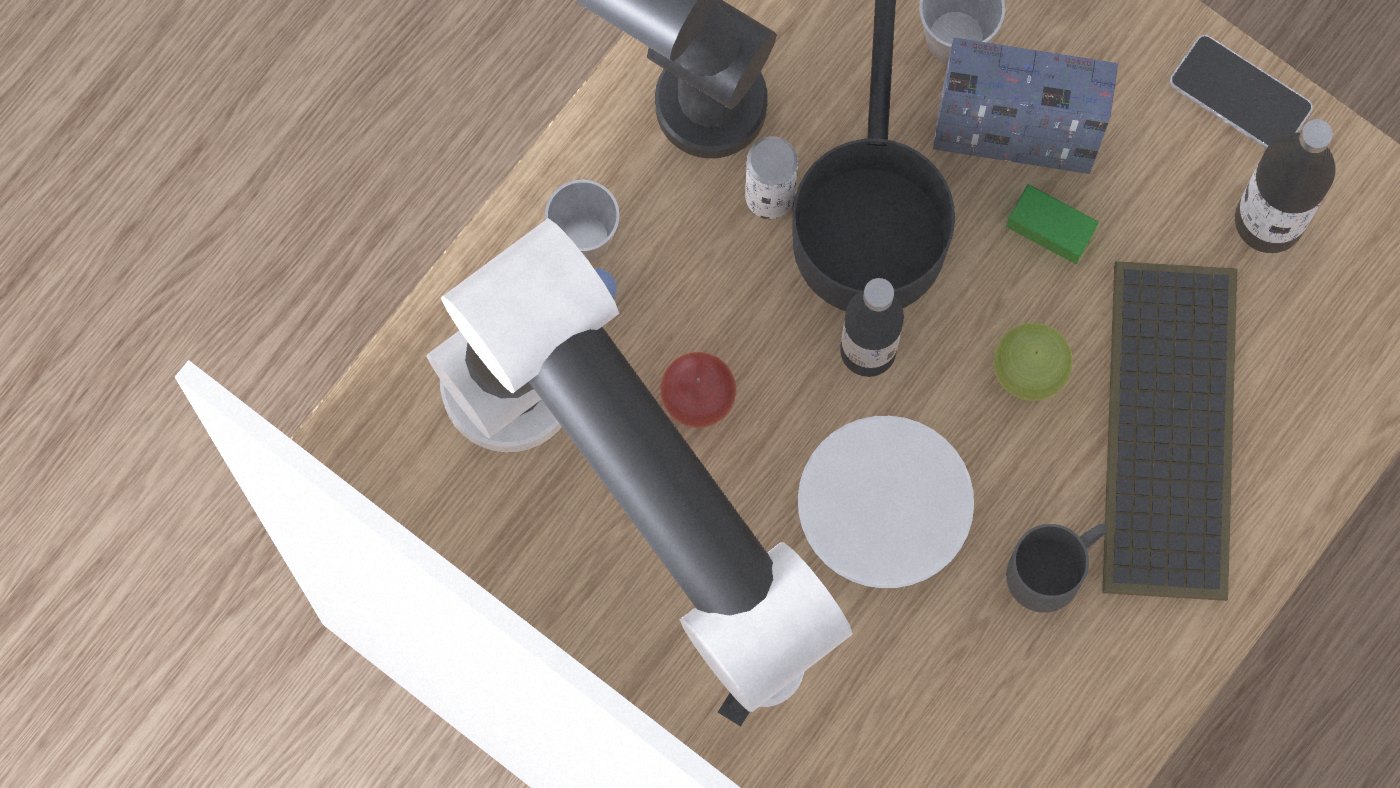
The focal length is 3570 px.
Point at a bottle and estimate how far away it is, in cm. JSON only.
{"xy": [1286, 189], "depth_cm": 362.3}
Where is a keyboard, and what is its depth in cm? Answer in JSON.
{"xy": [1170, 431], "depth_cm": 375.5}
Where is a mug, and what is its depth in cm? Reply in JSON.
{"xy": [1050, 566], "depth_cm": 373.1}
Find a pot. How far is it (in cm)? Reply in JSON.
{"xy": [873, 203], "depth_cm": 382.4}
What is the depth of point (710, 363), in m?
3.717
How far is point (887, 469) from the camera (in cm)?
375.5
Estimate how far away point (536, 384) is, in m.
3.208
